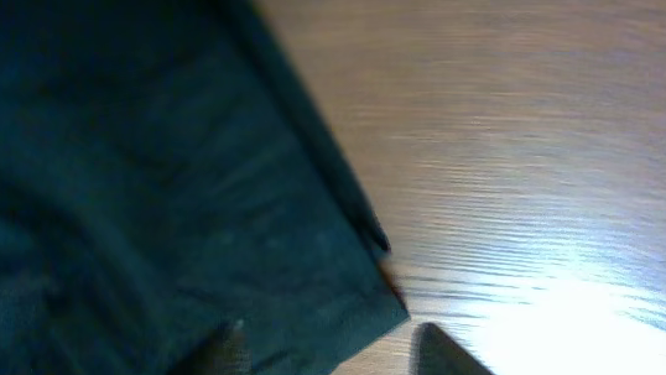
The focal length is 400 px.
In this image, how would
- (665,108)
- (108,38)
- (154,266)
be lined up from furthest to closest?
(154,266)
(108,38)
(665,108)

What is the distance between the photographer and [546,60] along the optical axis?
0.580ft

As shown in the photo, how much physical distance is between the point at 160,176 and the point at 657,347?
26.8 cm

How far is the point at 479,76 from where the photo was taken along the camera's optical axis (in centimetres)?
18.3

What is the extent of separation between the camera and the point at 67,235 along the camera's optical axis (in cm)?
22.7

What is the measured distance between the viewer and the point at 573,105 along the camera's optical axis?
179mm

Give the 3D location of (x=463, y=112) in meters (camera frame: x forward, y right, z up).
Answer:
(0.188, 0.061, 0.035)

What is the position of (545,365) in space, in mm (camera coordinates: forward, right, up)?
(211, 112, -95)

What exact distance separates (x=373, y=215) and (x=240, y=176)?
7.1cm

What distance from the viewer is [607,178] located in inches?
7.23

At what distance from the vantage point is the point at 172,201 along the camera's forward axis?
8.47 inches

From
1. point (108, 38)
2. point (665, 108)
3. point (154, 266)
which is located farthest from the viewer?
point (154, 266)

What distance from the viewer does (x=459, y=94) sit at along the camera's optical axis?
0.612 feet

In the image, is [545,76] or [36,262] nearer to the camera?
[545,76]

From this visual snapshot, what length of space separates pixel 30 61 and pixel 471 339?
0.274 metres

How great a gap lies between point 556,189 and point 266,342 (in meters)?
0.173

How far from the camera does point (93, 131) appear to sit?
0.696 feet

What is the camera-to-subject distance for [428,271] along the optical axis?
0.688 feet

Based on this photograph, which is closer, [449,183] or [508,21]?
[508,21]

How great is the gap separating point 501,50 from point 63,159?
0.756ft

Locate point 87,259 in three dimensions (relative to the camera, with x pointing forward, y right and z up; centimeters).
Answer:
(23.0, -14.3, -4.2)

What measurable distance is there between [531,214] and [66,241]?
0.253 metres
